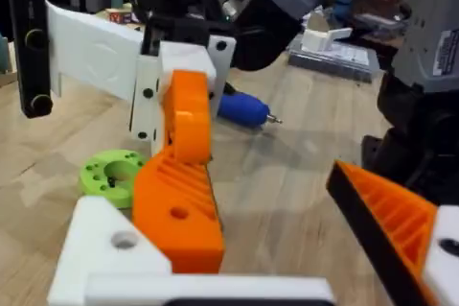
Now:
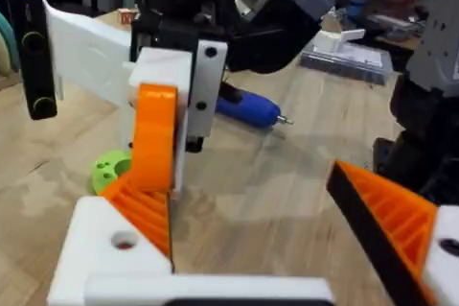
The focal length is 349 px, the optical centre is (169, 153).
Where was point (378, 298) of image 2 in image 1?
[369, 294]
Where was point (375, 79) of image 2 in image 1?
[362, 77]
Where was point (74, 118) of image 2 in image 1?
[63, 120]
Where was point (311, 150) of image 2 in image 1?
[301, 148]
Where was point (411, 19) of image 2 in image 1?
[396, 18]
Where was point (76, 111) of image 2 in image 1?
[65, 113]
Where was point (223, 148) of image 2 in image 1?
[214, 147]
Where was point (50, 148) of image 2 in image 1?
[38, 150]
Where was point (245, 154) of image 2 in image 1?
[236, 154]
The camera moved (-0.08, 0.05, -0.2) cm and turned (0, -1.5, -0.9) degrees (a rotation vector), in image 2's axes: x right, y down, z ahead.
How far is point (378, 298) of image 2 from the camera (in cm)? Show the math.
Same point in image 1: (369, 294)
Lens distortion: small
With the camera's turn undone = (369, 294) rotated by (0, 1.5, 0.9) degrees = (379, 299)
Parallax in x = 379 - 378 = 1 px, too small to triangulate
Estimated depth ≈ 33.0 cm
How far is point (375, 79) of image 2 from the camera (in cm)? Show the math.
Same point in image 1: (362, 77)
Lens distortion: small
With the camera's turn undone = (362, 77) rotated by (0, 1.5, 0.9) degrees = (375, 79)
Parallax in x = 375 - 375 = 0 px, too small to triangulate
Estimated depth ≈ 75.9 cm
